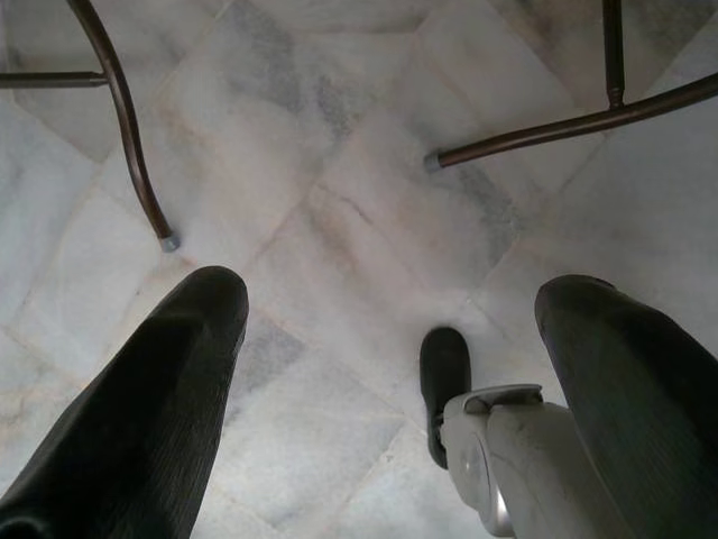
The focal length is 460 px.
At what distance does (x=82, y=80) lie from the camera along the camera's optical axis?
0.55 m

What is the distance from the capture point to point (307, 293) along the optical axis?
64.8 centimetres

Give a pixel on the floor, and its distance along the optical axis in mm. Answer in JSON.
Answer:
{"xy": [370, 201], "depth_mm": 649}

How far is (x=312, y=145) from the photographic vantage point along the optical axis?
25.78 inches

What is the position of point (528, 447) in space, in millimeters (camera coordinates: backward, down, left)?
(-237, 93, -86)

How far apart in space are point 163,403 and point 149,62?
73.7cm

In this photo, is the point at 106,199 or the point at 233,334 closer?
the point at 233,334

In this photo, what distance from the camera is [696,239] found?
63.2 cm

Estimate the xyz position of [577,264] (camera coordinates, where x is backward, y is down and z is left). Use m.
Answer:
(-0.636, -0.005, -0.298)

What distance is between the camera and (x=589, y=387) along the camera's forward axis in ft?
0.27

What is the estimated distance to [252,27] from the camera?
2.162ft

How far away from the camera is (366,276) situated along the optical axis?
0.65m

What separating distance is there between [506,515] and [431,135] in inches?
19.90

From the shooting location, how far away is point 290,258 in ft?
2.13

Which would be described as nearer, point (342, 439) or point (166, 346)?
point (166, 346)

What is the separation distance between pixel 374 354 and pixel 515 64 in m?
0.45

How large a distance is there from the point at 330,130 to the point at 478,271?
289 millimetres

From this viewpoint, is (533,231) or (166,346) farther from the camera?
(533,231)
